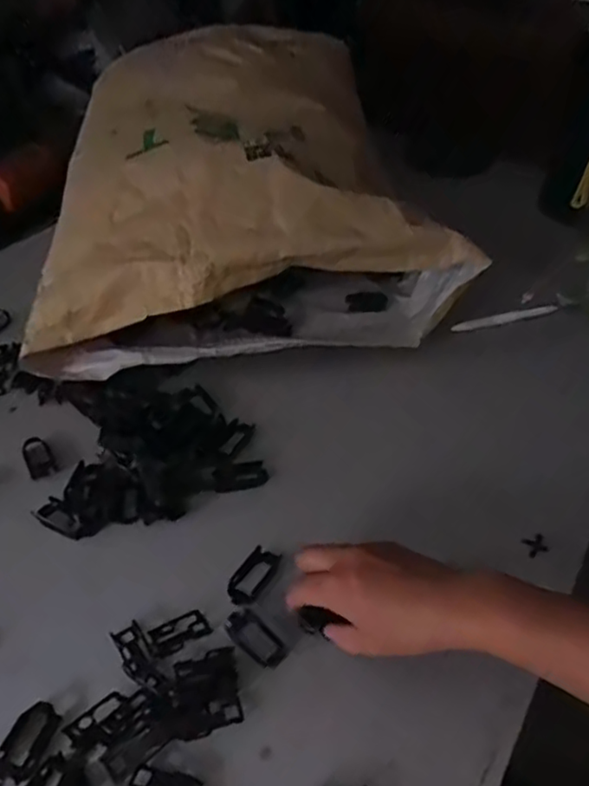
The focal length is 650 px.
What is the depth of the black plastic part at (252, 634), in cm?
45.4
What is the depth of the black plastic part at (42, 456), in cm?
56.9
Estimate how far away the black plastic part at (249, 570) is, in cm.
49.3
